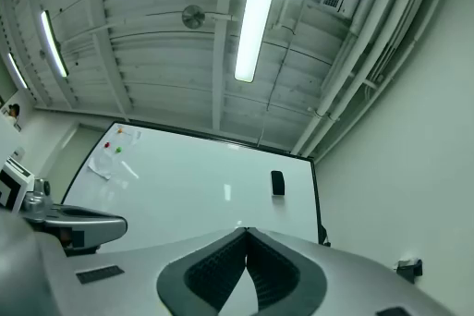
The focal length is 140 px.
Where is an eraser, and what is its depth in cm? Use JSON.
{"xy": [278, 182], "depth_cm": 58.5}
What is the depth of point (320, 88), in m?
1.52
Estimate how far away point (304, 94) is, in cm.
162.6
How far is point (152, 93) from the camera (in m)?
1.82
